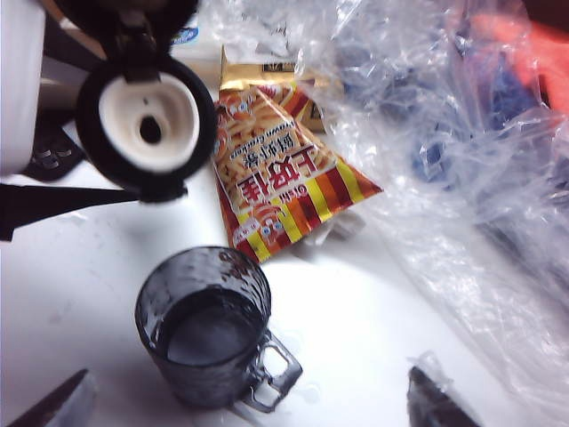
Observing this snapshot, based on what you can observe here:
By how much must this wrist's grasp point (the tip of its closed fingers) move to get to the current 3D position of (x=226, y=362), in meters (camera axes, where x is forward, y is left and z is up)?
(0.117, 0.024, -0.042)

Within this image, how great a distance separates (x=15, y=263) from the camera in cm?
34.4

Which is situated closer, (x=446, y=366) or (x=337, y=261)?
(x=446, y=366)

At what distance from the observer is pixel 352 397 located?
29.9 centimetres

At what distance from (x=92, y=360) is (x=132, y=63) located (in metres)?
0.23

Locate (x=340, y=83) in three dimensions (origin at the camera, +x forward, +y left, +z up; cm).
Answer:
(35.1, -4.4, 11.2)

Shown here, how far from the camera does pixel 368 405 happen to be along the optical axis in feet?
0.97

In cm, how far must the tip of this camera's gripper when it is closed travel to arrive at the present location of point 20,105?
13.4

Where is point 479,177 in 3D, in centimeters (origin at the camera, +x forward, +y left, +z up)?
(32.0, -15.0, 2.7)

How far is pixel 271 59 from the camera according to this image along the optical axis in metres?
0.46

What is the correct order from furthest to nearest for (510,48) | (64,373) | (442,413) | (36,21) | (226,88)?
1. (226,88)
2. (510,48)
3. (64,373)
4. (36,21)
5. (442,413)

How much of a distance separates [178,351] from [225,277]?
7.0 centimetres

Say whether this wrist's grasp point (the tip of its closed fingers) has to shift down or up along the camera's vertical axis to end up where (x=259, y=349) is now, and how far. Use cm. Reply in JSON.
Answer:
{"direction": "down", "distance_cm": 4.0}

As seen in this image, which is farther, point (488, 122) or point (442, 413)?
point (488, 122)

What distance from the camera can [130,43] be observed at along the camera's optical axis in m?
0.18

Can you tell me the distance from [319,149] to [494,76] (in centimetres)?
15.1

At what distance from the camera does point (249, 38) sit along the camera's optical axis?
0.48 m

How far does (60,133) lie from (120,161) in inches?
11.97

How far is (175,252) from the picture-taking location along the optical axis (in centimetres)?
36.4

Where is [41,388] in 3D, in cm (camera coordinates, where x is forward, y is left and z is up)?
(28.5, 17.5, -12.4)

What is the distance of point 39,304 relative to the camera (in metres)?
0.32

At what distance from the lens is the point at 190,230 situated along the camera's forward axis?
379mm

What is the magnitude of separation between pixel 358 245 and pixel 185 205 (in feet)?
0.57

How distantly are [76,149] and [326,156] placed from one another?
0.26m

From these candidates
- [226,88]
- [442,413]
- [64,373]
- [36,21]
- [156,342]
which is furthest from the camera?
[226,88]

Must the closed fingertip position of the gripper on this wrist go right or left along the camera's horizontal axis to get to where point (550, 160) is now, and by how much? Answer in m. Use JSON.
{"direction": "right", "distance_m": 0.185}

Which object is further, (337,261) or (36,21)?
(337,261)
